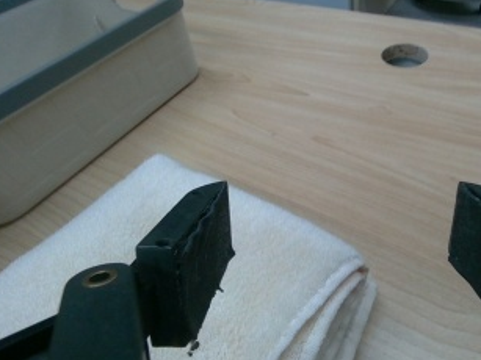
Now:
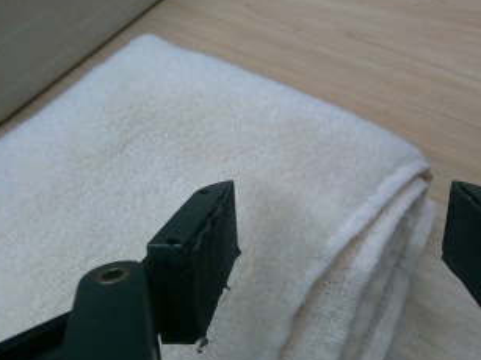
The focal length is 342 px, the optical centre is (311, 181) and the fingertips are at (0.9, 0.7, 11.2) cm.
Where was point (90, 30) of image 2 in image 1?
[104, 135]
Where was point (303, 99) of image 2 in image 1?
[275, 213]
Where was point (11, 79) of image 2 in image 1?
[39, 179]
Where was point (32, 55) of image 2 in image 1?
[57, 159]
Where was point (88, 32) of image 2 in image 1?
[103, 136]
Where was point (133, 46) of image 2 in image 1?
[149, 165]
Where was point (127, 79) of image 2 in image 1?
[145, 196]
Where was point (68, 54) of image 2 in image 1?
[85, 154]
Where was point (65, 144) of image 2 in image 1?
[98, 249]
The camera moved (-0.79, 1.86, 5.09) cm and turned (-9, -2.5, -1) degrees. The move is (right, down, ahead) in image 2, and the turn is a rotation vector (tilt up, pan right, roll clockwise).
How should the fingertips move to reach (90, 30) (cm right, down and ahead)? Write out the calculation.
In image 1: (104, 135)
Lens distortion: small
Corrected for the turn = (104, 135) rotated by (9, 2.5, 1) degrees = (118, 77)
Shift in y = 77 - 30 = 47 px
Pixels from centre = 77 - 181 = -104 px
Depth = (focal length * move down - pixels from centre * move ahead) / shift = (342 * 1.86 - (-104) * 5.09) / 47 = (636.12 - (-529.36)) / 47 = 1165.48 / 47 = 24.8 cm
Right of the camera ≈ -16.3 cm
Down from the camera ≈ -11.0 cm
Offset = (right, down, depth) - fingertips = (-16.3, -11.0, 24.8) - (0.9, 0.7, 11.2) = (-17.2, -11.7, 13.6) cm
Between the fingers? no
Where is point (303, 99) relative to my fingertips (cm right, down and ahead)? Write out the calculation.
In image 1: (275, 213)
Lens distortion: small
Corrected for the turn = (275, 213) rotated by (9, 2.5, 1) degrees = (290, 159)
Shift in y = 159 - 99 = 60 px
Pixels from centre = 159 - 181 = -22 px
Depth = (focal length * move down - pixels from centre * move ahead) / shift = (342 * 1.86 - (-22) * 5.09) / 60 = (636.12 - (-111.98)) / 60 = 748.1 / 60 = 12.5 cm
Right of the camera = (x - centre x) * depth / focal length = (303 - 311) * 12.5 / 342 = -0.3 cm
Down from the camera = (y - centre y) * depth / focal length = (99 - 181) * 12.5 / 342 = -3.0 cm
Offset = (right, down, depth) - fingertips = (-0.3, -3.0, 12.5) - (0.9, 0.7, 11.2) = (-1.2, -3.7, 1.3) cm
Between the fingers? no
